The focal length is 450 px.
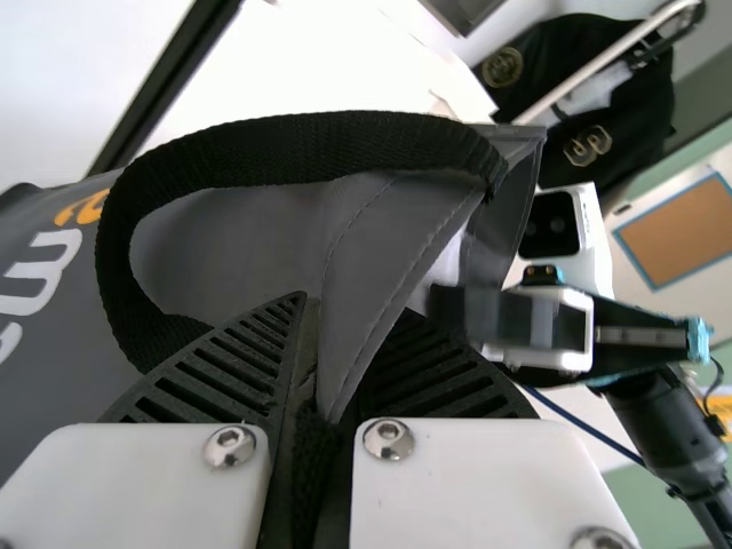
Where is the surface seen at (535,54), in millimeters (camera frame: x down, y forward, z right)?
(-554, 1149, 441)

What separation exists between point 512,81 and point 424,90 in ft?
1.763

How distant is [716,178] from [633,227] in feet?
2.990

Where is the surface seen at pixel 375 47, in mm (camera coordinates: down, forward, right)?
(-289, 582, 13)

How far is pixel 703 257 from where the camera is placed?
485.7 centimetres

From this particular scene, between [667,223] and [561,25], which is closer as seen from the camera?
[561,25]

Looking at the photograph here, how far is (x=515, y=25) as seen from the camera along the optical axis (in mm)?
1127

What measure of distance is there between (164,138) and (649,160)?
3.950ft

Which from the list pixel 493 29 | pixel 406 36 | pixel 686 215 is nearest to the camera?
pixel 406 36

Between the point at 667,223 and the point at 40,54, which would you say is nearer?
the point at 40,54

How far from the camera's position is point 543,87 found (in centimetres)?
115.1

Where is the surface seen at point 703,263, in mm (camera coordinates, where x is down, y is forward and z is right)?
(-44, 4863, 3725)

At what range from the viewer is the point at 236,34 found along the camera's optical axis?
0.440 metres

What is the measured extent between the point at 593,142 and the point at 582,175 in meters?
0.090

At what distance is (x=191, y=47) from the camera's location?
424 millimetres

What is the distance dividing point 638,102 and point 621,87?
0.059 meters

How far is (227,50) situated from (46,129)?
18.8 centimetres

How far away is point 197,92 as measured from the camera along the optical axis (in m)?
0.482

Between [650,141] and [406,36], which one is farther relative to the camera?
[650,141]

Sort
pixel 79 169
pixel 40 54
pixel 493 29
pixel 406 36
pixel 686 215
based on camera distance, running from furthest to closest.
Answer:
1. pixel 686 215
2. pixel 493 29
3. pixel 406 36
4. pixel 79 169
5. pixel 40 54

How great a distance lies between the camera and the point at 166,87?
451 mm

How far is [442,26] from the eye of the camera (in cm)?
82.9

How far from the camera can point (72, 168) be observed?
0.482 m
